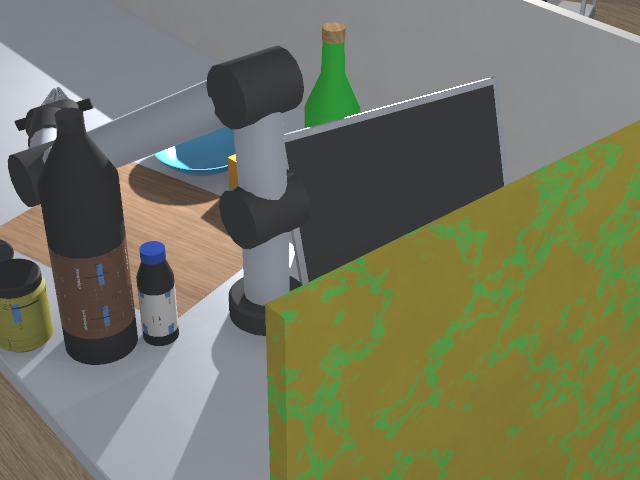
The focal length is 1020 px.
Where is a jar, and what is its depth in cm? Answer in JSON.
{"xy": [23, 306], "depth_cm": 118.9}
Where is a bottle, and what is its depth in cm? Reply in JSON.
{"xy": [157, 295], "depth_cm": 120.0}
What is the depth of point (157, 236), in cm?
144.1
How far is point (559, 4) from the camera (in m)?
3.028
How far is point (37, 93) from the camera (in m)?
1.817
